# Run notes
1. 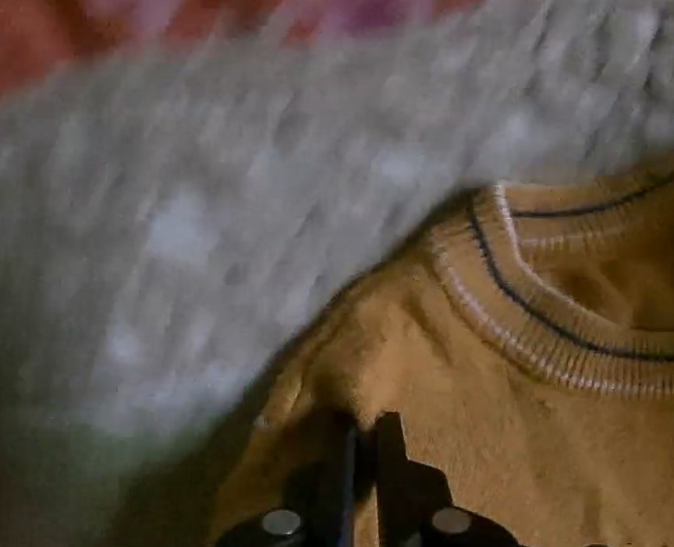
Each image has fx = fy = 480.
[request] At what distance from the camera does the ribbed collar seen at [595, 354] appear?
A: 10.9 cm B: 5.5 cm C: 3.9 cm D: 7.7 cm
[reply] A
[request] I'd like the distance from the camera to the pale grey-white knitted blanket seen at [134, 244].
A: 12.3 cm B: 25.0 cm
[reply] A
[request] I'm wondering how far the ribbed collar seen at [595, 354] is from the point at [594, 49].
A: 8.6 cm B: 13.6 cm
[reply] A
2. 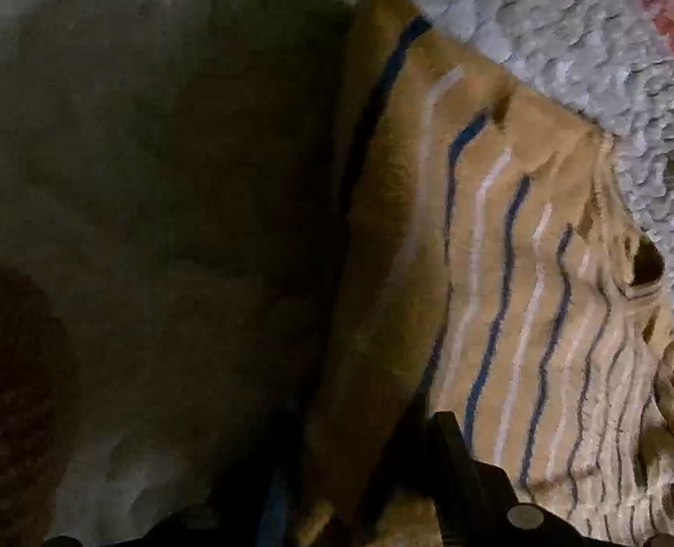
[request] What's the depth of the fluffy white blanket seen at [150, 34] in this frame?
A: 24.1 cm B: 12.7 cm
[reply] B
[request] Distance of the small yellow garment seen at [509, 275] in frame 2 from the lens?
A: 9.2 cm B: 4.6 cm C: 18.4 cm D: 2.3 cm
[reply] C
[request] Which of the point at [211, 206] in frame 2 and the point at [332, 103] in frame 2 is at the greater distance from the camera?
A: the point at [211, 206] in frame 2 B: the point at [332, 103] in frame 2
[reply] B
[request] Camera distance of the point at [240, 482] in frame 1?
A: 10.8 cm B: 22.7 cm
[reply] A
